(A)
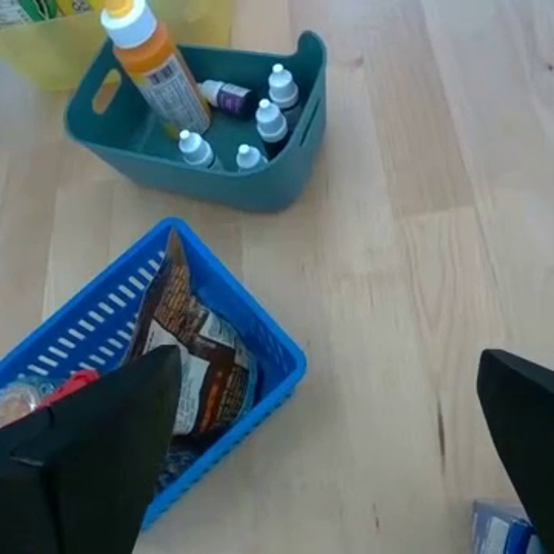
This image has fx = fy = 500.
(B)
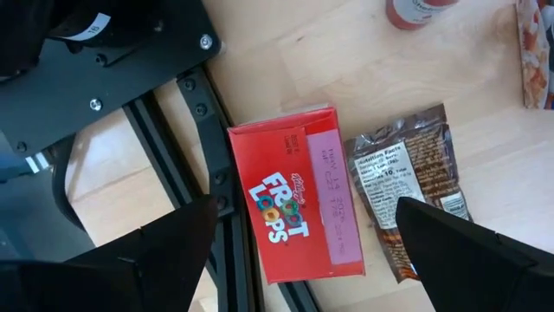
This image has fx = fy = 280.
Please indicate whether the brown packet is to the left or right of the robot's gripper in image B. right
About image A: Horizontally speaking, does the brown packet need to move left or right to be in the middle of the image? right
